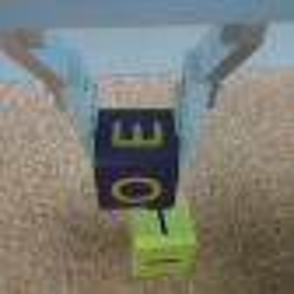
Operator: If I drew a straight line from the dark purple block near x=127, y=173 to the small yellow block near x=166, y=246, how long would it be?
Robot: 0.055 m
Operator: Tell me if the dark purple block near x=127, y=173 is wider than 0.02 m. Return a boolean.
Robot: true
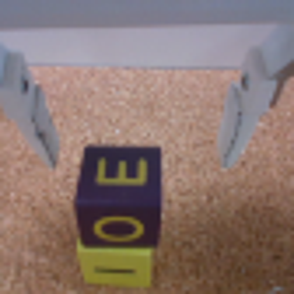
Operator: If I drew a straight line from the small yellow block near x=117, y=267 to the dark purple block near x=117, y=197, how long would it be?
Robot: 0.047 m
